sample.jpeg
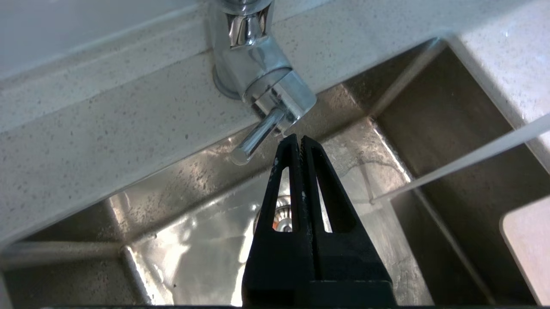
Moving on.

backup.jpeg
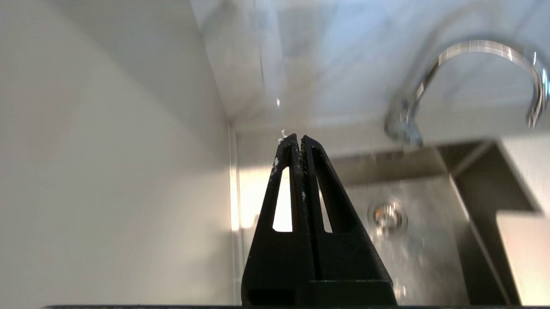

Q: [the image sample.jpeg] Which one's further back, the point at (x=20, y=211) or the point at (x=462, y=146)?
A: point at (x=462, y=146)
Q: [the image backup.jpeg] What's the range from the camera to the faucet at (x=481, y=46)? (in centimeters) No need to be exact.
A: 58
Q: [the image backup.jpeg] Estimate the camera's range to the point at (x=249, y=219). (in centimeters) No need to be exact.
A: 59
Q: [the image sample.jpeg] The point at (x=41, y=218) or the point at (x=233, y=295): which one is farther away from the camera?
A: point at (x=233, y=295)
